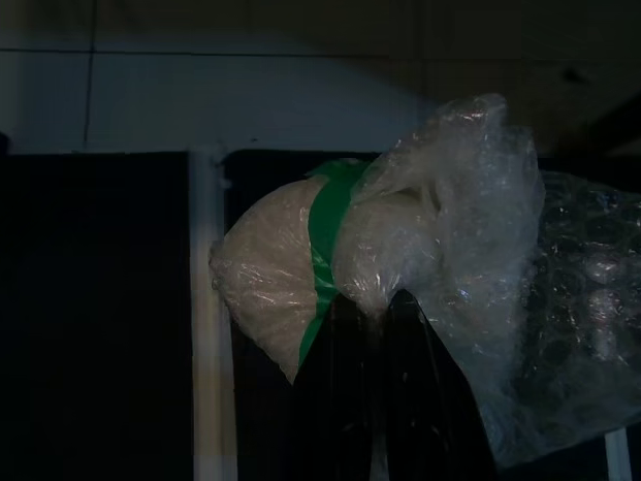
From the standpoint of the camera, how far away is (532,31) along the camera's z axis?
842mm

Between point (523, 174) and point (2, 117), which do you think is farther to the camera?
point (2, 117)

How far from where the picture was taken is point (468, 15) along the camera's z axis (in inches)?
33.32

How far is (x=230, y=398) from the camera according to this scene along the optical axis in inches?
26.33

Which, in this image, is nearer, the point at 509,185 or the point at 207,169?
the point at 509,185

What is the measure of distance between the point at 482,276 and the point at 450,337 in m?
0.02

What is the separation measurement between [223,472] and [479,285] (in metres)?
0.67

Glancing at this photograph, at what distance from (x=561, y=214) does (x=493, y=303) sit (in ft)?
0.13

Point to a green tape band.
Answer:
(326,251)

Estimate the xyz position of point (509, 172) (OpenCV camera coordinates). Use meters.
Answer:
(0.052, -0.019, 0.115)

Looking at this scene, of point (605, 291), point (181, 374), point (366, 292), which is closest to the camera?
point (366, 292)

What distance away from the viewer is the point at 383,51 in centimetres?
83.5

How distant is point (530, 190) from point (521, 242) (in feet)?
0.05

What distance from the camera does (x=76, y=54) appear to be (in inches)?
30.47

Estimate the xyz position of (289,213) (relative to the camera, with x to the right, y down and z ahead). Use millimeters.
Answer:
(-9, -8, 124)

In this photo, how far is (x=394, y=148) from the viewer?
117 mm

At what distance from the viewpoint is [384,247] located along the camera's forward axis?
9.9 centimetres

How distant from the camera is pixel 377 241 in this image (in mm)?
100
